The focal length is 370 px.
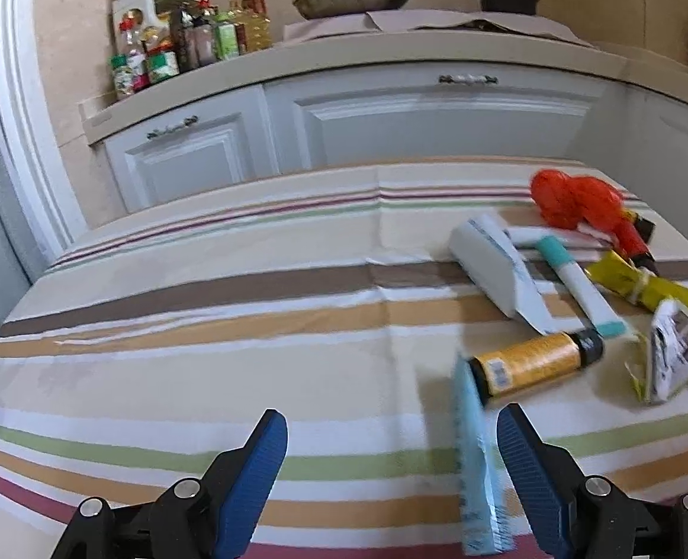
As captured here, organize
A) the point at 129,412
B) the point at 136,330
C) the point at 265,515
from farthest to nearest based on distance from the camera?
the point at 136,330 → the point at 129,412 → the point at 265,515

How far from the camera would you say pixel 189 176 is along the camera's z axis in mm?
719

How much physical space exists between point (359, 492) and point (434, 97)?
0.710 m

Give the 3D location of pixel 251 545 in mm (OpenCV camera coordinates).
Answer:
(-40, 100, 109)

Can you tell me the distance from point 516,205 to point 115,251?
1.422 ft

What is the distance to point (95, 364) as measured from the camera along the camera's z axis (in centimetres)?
21.2

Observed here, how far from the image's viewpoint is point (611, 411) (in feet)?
0.414

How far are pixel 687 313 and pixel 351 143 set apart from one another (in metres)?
0.674

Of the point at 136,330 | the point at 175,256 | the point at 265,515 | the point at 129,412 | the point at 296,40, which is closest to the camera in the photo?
the point at 265,515

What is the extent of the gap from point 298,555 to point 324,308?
5.57 inches

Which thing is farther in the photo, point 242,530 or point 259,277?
point 259,277

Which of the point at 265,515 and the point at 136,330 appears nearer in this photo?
the point at 265,515

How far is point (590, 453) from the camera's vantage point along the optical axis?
11.4 cm

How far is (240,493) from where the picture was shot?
0.247 ft

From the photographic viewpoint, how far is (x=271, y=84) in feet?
2.062

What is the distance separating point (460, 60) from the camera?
59.1 cm

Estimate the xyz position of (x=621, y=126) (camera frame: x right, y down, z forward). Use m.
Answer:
(0.644, -0.401, 0.631)

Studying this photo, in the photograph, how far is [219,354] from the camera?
7.89 inches

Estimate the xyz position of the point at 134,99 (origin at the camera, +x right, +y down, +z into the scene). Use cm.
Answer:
(-44.6, -38.4, 60.1)

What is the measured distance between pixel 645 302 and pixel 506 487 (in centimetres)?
15.2

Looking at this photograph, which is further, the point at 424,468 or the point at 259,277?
the point at 259,277

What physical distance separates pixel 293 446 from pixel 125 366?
0.454ft

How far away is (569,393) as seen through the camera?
140mm
